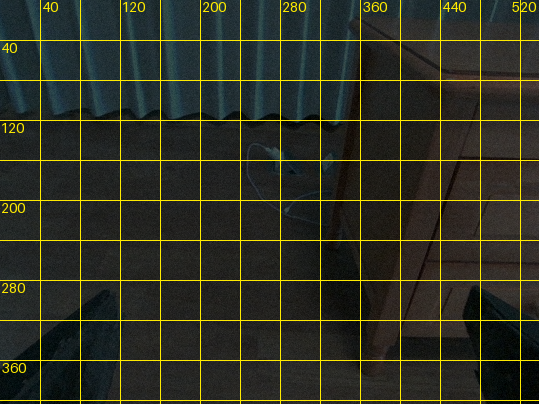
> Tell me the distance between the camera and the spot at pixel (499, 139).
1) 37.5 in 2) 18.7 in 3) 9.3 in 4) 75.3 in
2
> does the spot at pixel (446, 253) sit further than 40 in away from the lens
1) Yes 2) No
2
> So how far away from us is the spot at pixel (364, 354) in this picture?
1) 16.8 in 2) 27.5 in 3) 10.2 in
2
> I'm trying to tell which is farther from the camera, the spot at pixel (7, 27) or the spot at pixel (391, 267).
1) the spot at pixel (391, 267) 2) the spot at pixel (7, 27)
2
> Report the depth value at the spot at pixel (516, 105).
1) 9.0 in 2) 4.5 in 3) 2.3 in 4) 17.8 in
4
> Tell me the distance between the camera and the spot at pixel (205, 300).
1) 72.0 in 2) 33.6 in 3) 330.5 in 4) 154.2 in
2
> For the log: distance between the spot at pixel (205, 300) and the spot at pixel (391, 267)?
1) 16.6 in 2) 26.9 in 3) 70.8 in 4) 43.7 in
1
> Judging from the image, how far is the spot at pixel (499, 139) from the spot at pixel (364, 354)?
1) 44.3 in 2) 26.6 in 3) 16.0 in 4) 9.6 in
3
